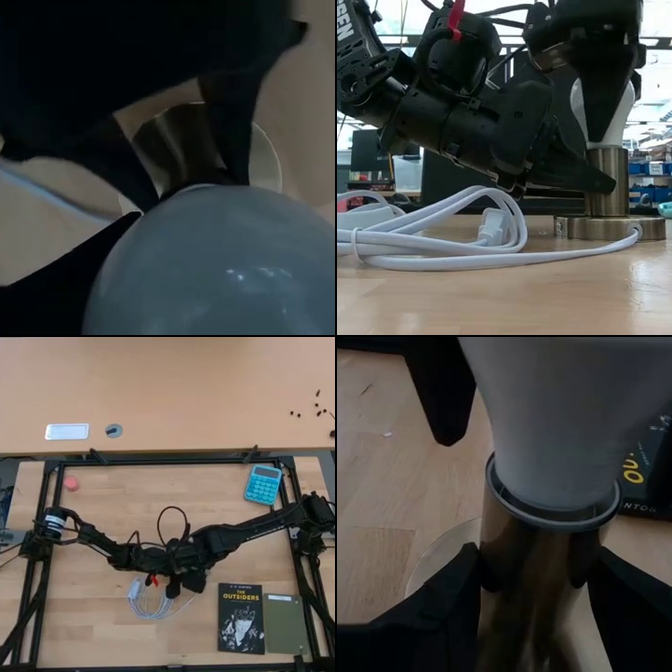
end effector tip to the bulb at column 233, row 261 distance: 5.2 centimeters.
